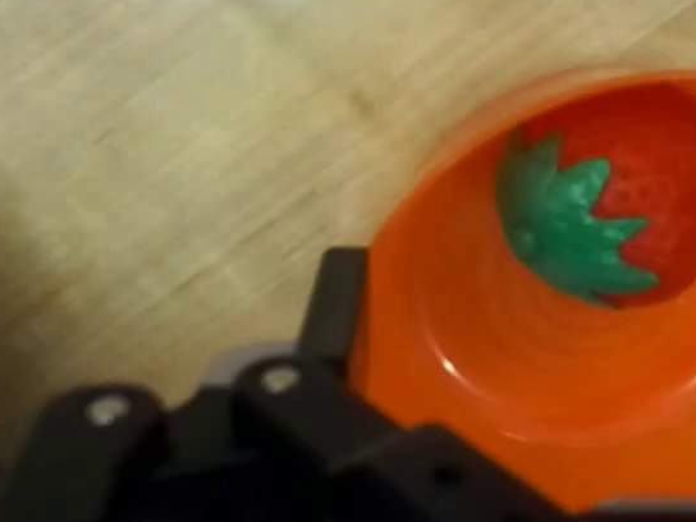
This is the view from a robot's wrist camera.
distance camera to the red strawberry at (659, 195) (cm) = 20
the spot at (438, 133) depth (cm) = 20
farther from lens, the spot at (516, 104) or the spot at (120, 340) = spot at (120, 340)
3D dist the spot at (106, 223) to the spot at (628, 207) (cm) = 11
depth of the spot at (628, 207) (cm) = 20
